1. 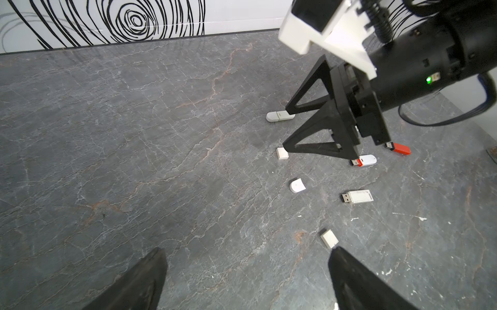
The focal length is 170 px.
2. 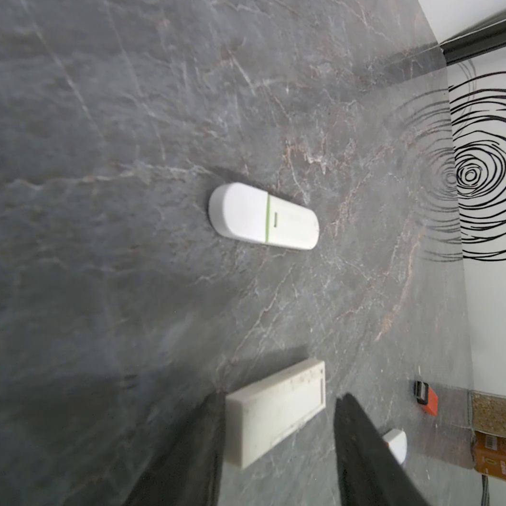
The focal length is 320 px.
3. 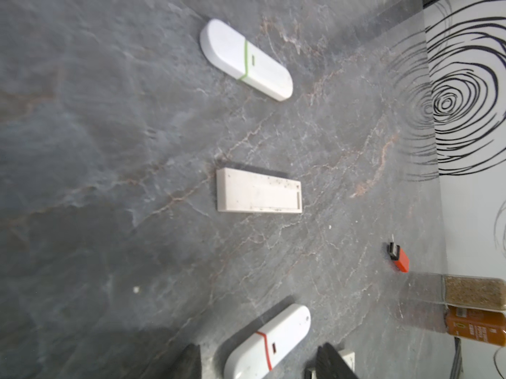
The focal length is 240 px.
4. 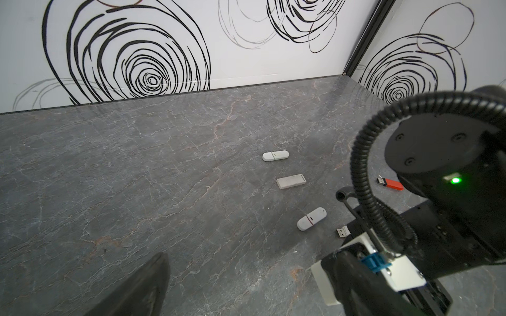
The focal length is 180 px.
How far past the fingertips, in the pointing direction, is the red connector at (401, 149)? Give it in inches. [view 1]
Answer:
10.2 inches
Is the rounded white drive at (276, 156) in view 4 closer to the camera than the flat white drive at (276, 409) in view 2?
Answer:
no
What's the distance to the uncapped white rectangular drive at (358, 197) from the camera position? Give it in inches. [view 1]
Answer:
11.1 inches
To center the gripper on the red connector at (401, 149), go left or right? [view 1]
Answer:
right
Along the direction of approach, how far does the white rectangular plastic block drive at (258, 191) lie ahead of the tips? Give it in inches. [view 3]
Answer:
1.9 inches
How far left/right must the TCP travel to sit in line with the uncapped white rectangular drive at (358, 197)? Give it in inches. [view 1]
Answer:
7.1 inches to the right
